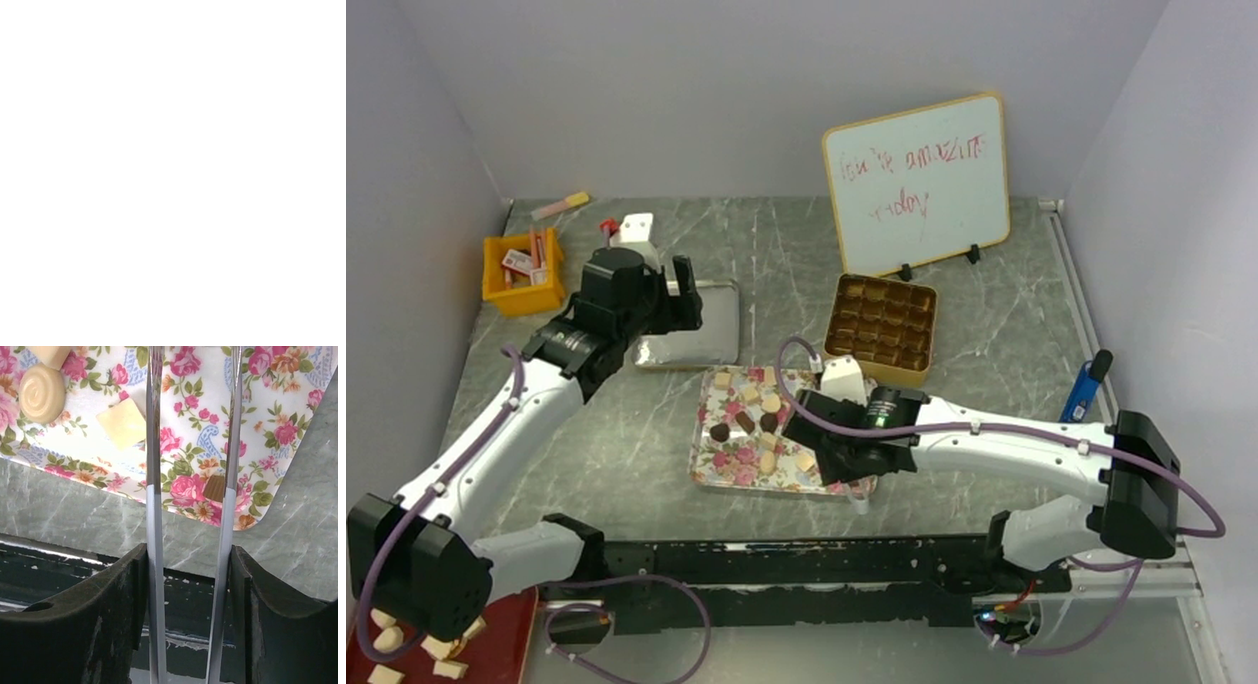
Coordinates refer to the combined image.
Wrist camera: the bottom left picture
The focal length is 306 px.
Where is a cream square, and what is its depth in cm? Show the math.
Pixel: (121, 423)
Opposite edges: (113, 406), (135, 444)
Span in the image = √((135 − 113)² + (444 − 406)²) = 44 px
Real span ≈ 2.7 cm
Depth = focal length × real span ÷ span in the image = 306 × 2.7 ÷ 44 = 18.8 cm
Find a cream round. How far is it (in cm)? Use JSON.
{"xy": [42, 393], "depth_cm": 19.2}
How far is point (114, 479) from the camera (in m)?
0.225
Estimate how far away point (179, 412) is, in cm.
21.1
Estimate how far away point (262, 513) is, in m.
0.229
